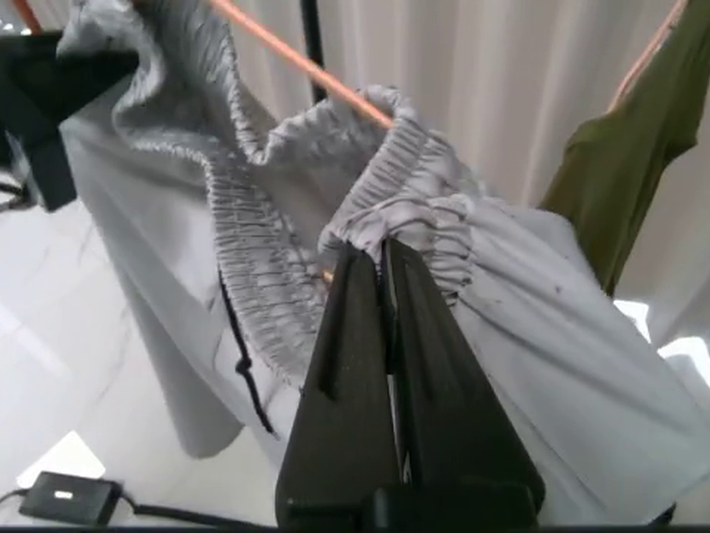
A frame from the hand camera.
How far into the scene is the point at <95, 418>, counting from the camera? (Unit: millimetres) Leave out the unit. 1257
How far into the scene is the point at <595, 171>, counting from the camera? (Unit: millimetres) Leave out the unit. 433
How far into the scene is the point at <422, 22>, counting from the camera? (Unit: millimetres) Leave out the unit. 1200
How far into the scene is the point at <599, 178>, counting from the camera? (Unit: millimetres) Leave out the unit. 439
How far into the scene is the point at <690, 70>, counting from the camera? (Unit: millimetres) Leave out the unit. 388
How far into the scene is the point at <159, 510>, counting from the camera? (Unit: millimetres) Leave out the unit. 1054
